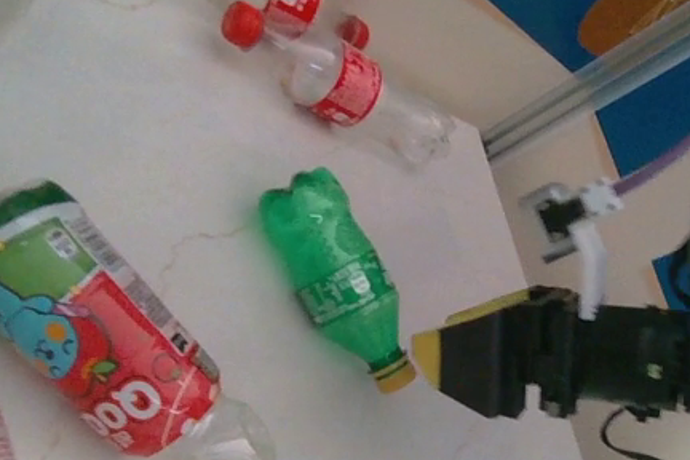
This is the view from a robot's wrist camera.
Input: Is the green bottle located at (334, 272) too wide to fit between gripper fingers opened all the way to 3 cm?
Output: yes
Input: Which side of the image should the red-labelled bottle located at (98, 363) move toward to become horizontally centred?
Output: right
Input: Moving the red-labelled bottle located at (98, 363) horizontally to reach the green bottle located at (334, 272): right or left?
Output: right
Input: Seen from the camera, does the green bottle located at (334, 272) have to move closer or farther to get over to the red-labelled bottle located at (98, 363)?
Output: closer
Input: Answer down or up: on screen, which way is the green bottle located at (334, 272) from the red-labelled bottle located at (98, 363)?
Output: up
